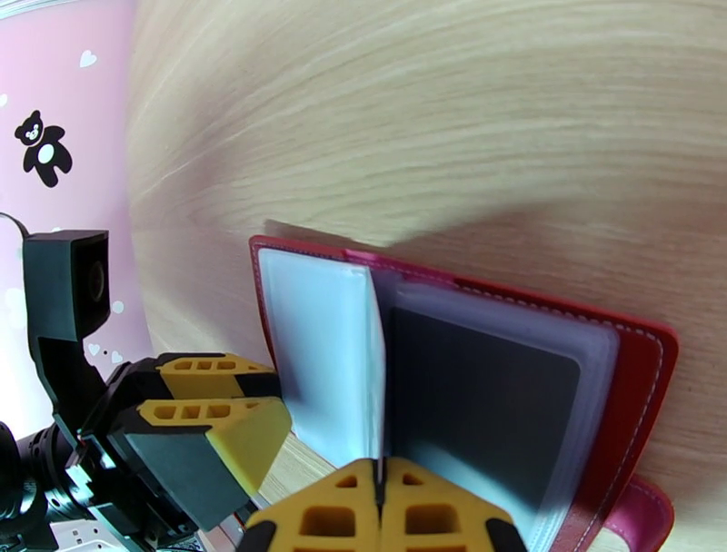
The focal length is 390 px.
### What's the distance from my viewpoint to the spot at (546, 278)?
Estimated at 81 mm.

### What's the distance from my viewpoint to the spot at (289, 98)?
Estimated at 133 mm.

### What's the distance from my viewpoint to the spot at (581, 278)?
Estimated at 75 mm.

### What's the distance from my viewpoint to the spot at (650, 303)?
Estimated at 64 mm.

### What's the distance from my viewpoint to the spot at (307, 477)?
Estimated at 201 mm.

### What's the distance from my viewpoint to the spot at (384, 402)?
Estimated at 115 mm.

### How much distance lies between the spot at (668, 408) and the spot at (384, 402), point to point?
My estimate is 83 mm.

